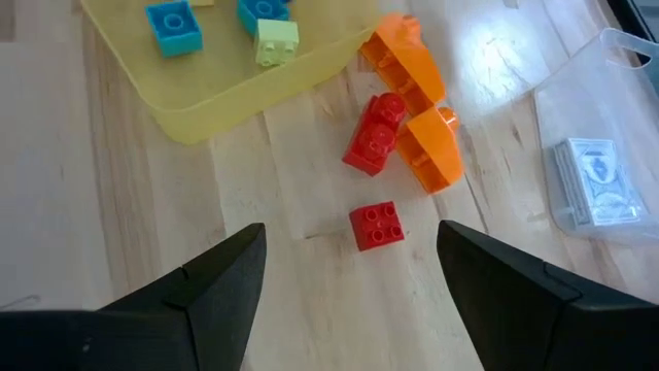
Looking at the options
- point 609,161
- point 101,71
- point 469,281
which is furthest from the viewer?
point 609,161

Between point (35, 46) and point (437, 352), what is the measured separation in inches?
14.75

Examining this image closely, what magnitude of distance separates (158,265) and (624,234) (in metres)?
0.418

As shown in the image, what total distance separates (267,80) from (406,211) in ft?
0.506

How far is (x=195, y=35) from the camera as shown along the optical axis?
0.250 metres

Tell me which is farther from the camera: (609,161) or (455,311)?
(609,161)

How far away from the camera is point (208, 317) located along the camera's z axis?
0.066 m

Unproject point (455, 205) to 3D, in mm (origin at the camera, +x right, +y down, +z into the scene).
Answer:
(116, 20, 303)

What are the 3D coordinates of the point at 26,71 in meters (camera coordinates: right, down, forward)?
(-0.213, -0.079, 0.235)

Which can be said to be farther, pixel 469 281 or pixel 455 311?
pixel 455 311

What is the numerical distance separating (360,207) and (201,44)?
17.7 centimetres

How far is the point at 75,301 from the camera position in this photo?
0.202 m

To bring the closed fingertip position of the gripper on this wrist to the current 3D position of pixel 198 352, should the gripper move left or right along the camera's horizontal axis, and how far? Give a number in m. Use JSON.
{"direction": "left", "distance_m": 0.035}

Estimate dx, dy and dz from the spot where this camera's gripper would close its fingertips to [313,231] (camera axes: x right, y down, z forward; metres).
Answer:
(-0.021, 0.018, 0.149)

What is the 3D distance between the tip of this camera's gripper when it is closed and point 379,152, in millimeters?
159

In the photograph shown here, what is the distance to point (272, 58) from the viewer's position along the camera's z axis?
0.274 meters

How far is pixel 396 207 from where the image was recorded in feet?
0.935

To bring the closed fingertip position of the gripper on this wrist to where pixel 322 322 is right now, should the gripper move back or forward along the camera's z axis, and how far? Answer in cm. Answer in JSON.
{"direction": "forward", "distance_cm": 13.0}

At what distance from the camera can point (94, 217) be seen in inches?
8.61

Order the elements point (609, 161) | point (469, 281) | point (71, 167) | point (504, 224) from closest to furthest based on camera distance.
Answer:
point (469, 281) < point (71, 167) < point (504, 224) < point (609, 161)

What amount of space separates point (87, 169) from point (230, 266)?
0.209 meters

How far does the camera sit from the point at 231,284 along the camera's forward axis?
0.077m

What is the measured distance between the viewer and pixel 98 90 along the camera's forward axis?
0.244 metres

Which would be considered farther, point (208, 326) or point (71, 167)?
point (71, 167)

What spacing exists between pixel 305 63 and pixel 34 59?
194 millimetres

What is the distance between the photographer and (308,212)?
26.1 centimetres

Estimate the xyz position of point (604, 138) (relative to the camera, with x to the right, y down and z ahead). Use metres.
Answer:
(0.277, -0.045, 0.331)
